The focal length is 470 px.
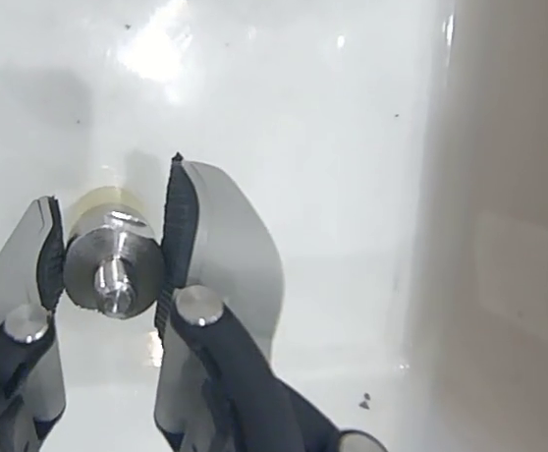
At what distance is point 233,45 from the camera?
0.479 ft

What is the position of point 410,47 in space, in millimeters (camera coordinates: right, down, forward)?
(43, -58, 166)

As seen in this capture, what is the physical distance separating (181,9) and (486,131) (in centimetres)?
10.1

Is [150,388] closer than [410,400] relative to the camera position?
Yes

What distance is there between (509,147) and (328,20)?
0.065 metres

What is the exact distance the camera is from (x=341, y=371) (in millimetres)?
197

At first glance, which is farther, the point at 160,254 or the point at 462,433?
the point at 462,433

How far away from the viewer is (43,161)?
135 mm

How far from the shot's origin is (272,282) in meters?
0.104

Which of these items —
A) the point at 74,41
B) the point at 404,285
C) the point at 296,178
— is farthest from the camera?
the point at 404,285

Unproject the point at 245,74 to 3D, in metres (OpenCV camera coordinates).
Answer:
(-0.009, -0.048, 0.150)

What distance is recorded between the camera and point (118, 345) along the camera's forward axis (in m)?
0.164

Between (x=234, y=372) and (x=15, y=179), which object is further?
(x=15, y=179)

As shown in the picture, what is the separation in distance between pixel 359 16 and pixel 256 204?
6.9cm

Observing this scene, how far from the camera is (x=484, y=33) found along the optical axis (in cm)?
15.8

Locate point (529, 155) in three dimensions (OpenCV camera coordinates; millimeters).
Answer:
(69, -20, 150)

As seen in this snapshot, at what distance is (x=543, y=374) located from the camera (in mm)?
153

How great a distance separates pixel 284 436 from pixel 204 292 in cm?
3.1

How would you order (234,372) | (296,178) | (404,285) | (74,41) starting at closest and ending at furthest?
1. (234,372)
2. (74,41)
3. (296,178)
4. (404,285)

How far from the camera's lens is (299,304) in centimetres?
18.2

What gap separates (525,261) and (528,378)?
34 mm

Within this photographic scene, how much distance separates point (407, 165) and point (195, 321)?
11.5cm

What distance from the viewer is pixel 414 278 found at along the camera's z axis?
193 millimetres
